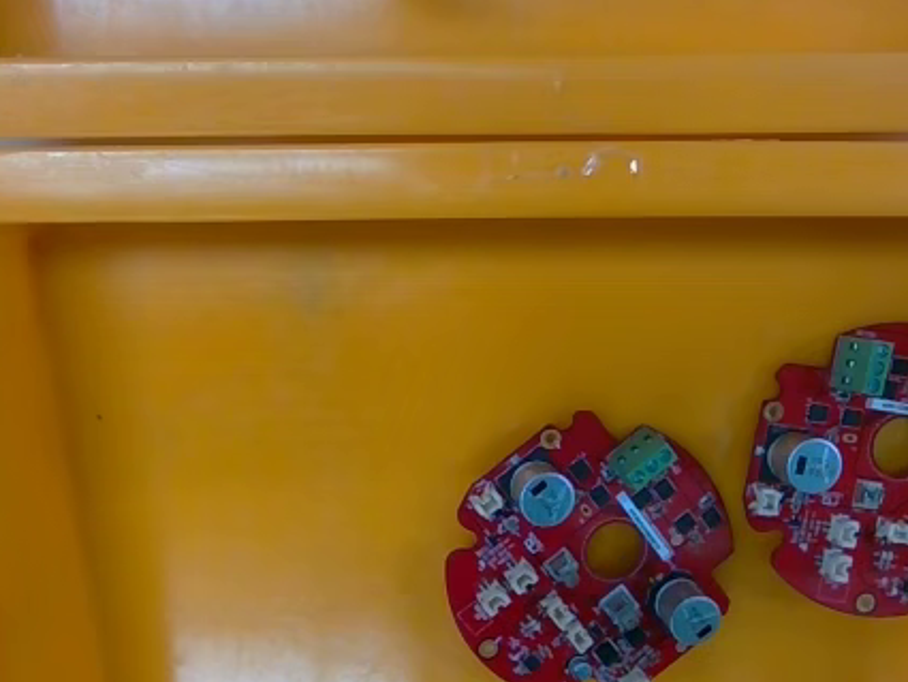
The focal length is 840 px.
distance camera the circuit board at 530,597
I need it in meters.
roughly 0.264 m
Compared to 0.21 m, is the circuit board at 530,597 wider? Reply YES or NO.
NO
open gripper how much for the green terminal block at 642,460? I need it in meters.
roughly 0.018 m
Please report the distance between the lens and the green terminal block at 642,460. I need it in meters.
roughly 0.252 m
